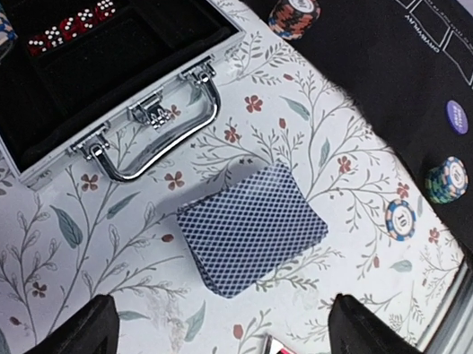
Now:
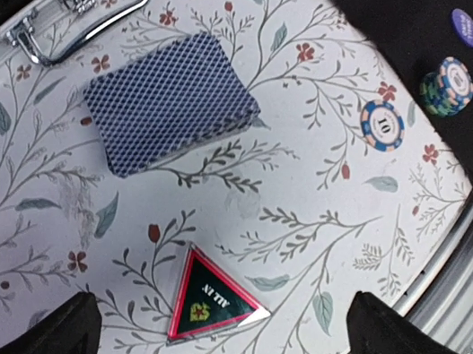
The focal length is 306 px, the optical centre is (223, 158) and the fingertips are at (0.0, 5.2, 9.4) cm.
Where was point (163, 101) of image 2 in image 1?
[250, 227]
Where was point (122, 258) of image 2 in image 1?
out of view
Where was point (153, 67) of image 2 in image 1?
[239, 196]
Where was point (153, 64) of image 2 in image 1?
[239, 192]
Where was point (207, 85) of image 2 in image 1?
[285, 210]
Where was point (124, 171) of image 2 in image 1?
[230, 293]
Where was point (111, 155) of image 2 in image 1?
[214, 278]
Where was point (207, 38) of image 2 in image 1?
[281, 166]
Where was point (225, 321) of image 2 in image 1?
out of view
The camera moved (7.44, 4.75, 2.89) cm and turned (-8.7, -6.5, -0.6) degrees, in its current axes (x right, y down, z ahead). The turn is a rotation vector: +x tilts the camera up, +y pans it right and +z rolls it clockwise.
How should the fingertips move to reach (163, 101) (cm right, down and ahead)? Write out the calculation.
In image 1: (250, 227)
Lens distortion: small
Without the rotation = (250, 227) rotated by (8.7, 6.5, 0.6) degrees = (284, 181)
Parallax in x = 284 - 163 = 121 px
Pixels from centre = 284 - 223 = 61 px
Depth = (focal length * move right - pixels from centre * move ahead) / parallax = (306 * 7.44 - 61 * 2.89) / 121 = (2276.64 - 176.29) / 121 = 2100.35 / 121 = 17.4 cm
Right of the camera = (x - centre x) * depth / focal length = (163 - 223) * 17.4 / 306 = -3.4 cm
Down from the camera = (y - centre y) * depth / focal length = (101 - 158) * 17.4 / 306 = -3.2 cm
From the fingertips = (right, down, depth) - fingertips = (-3.4, -3.2, 17.4) - (0.0, 5.2, 9.4) = (-3.4, -8.4, 8.0) cm
Between the fingers? no
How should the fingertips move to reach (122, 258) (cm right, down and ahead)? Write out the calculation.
In image 1: out of view, so can't triangulate
Depth by eye: about 17.5 cm
Right of the camera: about -6.2 cm
Down from the camera: about 6.2 cm
From the fingertips = (right, down, depth) - fingertips = (-6.2, 6.2, 17.5) - (0.0, 5.2, 9.4) = (-6.2, 1.0, 8.1) cm
Between the fingers? no
